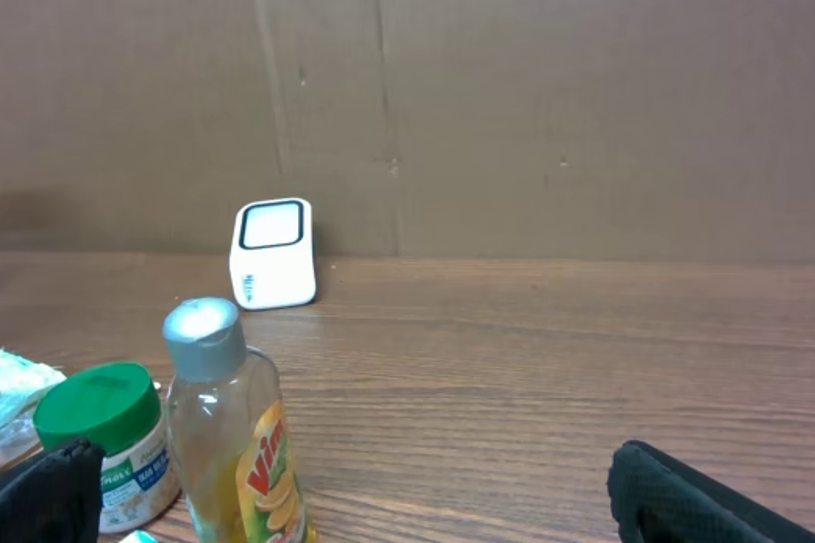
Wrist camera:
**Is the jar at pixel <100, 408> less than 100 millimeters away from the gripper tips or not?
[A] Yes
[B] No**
B

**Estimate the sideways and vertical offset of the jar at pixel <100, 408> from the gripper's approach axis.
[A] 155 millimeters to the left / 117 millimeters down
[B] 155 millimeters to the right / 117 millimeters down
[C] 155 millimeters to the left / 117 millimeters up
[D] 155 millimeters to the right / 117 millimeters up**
A

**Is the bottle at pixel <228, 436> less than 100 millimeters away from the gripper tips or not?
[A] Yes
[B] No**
B

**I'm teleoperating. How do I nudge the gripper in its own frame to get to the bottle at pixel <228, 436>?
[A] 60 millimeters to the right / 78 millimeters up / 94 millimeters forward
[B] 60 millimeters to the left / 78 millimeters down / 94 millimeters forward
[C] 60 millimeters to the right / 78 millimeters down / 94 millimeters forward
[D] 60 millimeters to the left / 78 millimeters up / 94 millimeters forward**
B

